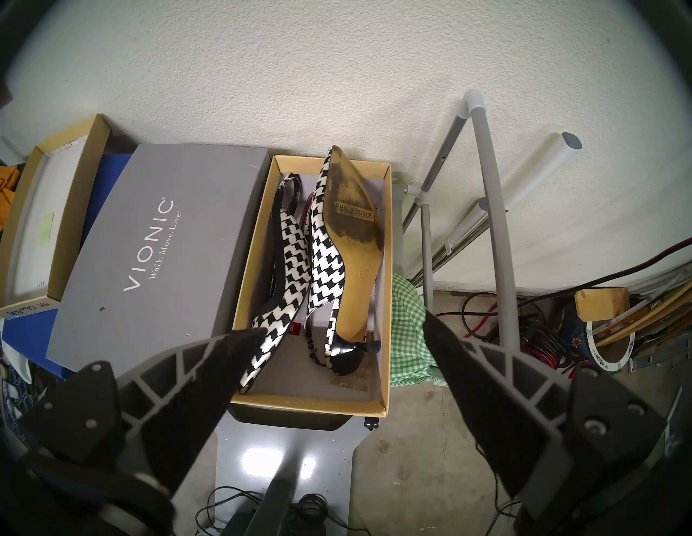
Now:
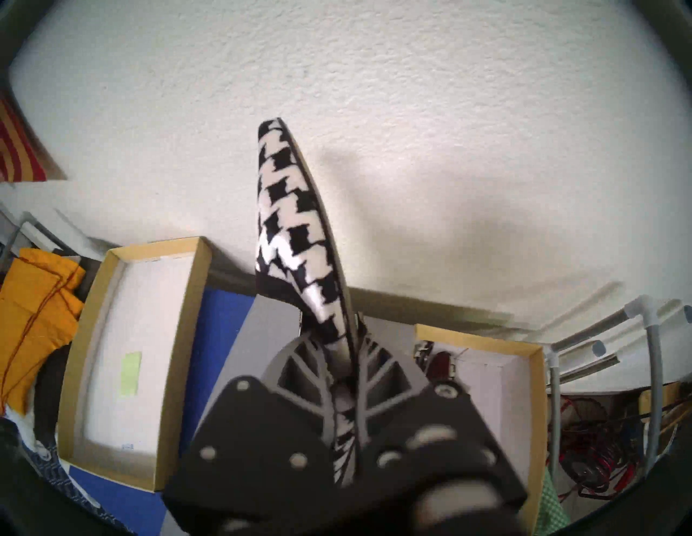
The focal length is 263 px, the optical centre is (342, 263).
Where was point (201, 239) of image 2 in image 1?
[99, 116]
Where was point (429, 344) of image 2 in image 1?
[294, 175]
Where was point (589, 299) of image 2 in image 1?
[442, 129]
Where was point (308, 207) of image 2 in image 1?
moved
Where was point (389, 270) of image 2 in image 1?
[252, 113]
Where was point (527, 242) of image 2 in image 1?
[343, 54]
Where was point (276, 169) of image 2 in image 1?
moved
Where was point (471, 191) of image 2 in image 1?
[271, 6]
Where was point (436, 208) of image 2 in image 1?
[254, 29]
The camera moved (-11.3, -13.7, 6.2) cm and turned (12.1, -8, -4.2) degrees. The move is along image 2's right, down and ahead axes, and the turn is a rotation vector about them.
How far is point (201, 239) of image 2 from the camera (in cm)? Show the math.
Same point in image 1: (99, 116)
Lens distortion: too large to triangulate
Estimated depth ≈ 33.9 cm
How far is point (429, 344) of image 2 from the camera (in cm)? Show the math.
Same point in image 1: (294, 175)
Lens distortion: small
Without the rotation = (294, 175) rotated by (-12.1, 8, 4.2) degrees = (337, 233)
Shift in y = 233 − 344 = -111 px
Pixels from centre = 233 − 263 = -30 px
Depth = (focal length × move down − pixels from centre × move ahead) ÷ shift = (263 × (-13.7) − (-30) × 6.2) ÷ (-111) = (-3603.1 − (-186)) ÷ (-111) = -3417.1 ÷ (-111) = 30.8 cm
